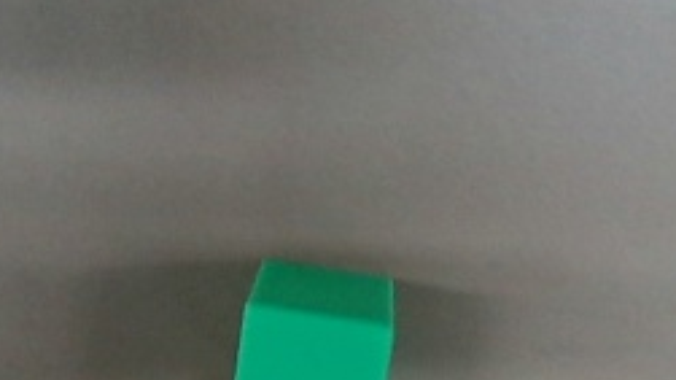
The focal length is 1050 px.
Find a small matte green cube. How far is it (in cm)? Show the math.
Position in the image: (319, 322)
Opposite edges: (241, 351), (385, 371)
Size in pixels = √((385 − 241)² + (371 − 351)²) = 145 px
Physical size ≈ 3.4 cm
Distance from the camera = focal length × physical size ÷ size in pixels = 1050 × 3.4 ÷ 145 = 24.6 cm
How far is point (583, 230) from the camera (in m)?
0.273
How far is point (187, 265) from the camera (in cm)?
27.7
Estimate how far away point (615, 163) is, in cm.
27.0
